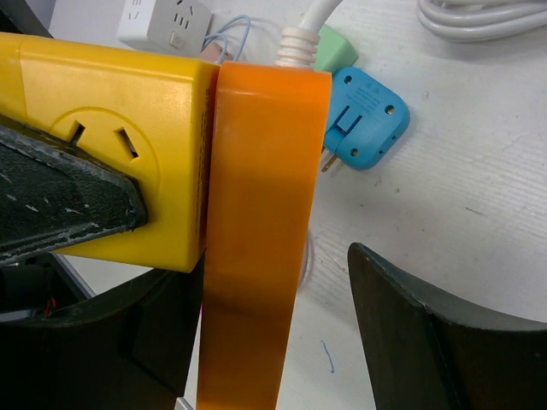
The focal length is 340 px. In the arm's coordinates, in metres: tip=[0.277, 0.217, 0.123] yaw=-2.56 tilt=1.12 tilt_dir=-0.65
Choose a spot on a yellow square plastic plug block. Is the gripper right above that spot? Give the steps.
Yellow square plastic plug block: at (135, 108)
Going straight down, the gripper lands at: (277, 250)
Offset right in the picture ≈ 0.015 m (measured in the arm's xy plane; from this camera angle, the point appears left of the landing spot)
Offset up in the picture ≈ 0.032 m
Picture right, in the arm's axes = (cos(yaw), sin(yaw)) = (cos(-2.56), sin(-2.56)) = (-0.836, -0.549)
Picture up, in the arm's axes = (-sin(yaw), cos(yaw)) = (0.549, -0.836)
Move = offset right × picture right + offset up × picture up = 0.015 × (-0.836, -0.549) + 0.032 × (0.549, -0.836) = (0.005, -0.035) m
Goal = tip + move = (0.277, 0.217) + (0.005, -0.035) = (0.282, 0.182) m
Length of the move = √(0.005² + (-0.035)²) = 0.035 m
Lined up (within 0.02 m)? 0.035 ≥ 0.02, so no
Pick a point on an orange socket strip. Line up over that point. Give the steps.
Orange socket strip: at (272, 110)
Going straight down, the gripper lands at: (277, 250)
Offset right in the picture ≈ 0.039 m
Offset up in the picture ≈ 0.033 m
Picture right, in the arm's axes = (cos(yaw), sin(yaw)) = (cos(-2.56), sin(-2.56)) = (-0.836, -0.549)
Picture up, in the arm's axes = (-sin(yaw), cos(yaw)) = (0.549, -0.836)
Move = offset right × picture right + offset up × picture up = 0.039 × (-0.836, -0.549) + 0.033 × (0.549, -0.836) = (-0.014, -0.049) m
Goal = tip + move = (0.277, 0.217) + (-0.014, -0.049) = (0.263, 0.168) m
Length of the move = √((-0.014)² + (-0.049)²) = 0.051 m
Lined up before moving (within 0.02 m)? 0.051 ≥ 0.02, so no
